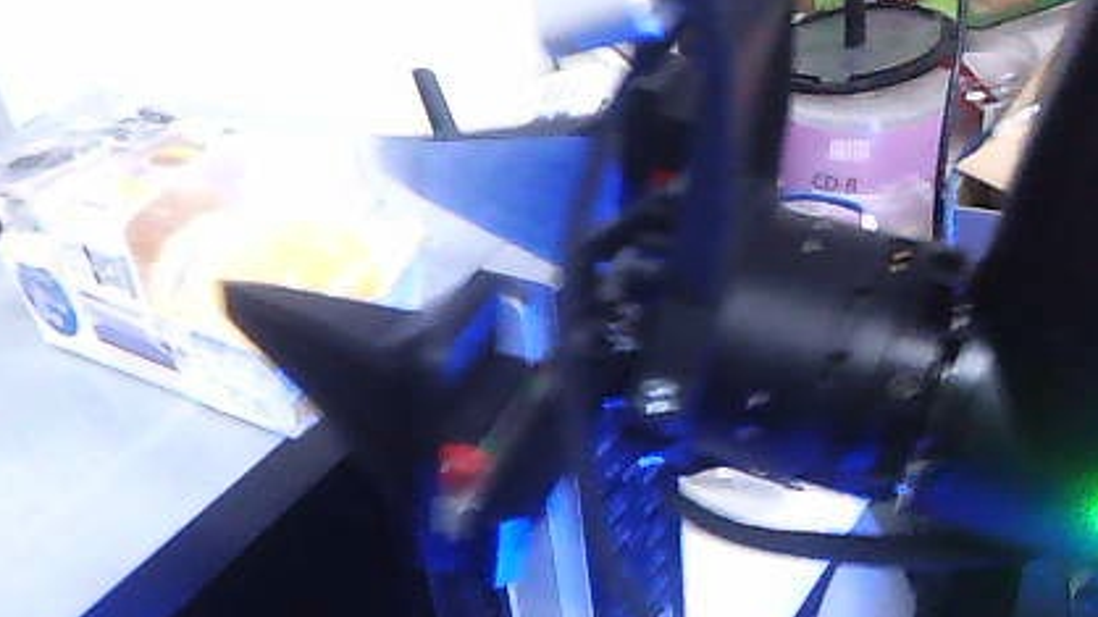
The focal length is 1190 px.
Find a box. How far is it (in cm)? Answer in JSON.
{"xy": [140, 208], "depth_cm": 33.6}
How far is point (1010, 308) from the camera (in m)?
0.220
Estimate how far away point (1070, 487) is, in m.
0.224
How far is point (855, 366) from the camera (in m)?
0.233
